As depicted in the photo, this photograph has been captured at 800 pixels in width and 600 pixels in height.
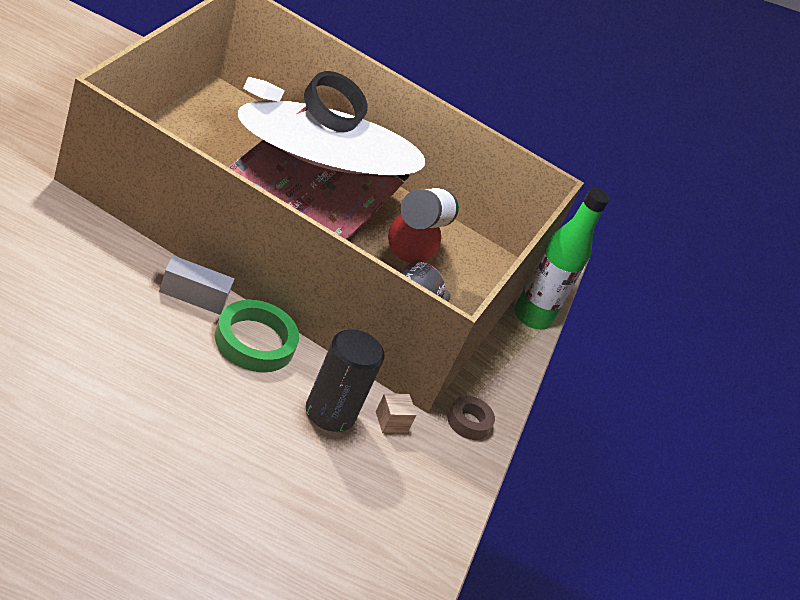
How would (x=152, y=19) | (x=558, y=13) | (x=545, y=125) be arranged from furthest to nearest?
(x=558, y=13)
(x=545, y=125)
(x=152, y=19)

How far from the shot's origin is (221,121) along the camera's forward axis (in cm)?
209.8

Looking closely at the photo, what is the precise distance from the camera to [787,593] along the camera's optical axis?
3063 millimetres

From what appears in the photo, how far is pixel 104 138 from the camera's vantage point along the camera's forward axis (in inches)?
71.15

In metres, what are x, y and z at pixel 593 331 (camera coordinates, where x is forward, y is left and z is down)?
(3.505, -0.488, 0.079)

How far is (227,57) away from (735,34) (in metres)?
3.274

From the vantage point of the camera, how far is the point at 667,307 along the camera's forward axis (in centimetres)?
368.2

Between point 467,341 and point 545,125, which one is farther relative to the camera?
point 545,125

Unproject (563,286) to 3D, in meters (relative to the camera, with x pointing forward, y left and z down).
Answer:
(1.939, -0.228, -0.019)

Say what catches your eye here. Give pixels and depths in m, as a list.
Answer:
- bottle (560,265): 1.915 m
- can (344,380): 1.656 m

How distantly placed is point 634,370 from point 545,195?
1.508 metres

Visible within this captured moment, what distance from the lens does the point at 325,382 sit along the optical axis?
1675 mm

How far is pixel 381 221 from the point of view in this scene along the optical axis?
6.728 feet

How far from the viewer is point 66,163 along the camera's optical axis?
1860 mm

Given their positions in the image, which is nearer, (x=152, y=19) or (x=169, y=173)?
(x=169, y=173)

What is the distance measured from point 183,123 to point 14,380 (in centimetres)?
58.8

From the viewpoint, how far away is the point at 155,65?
196.1cm

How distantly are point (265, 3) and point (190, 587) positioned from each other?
37.38 inches
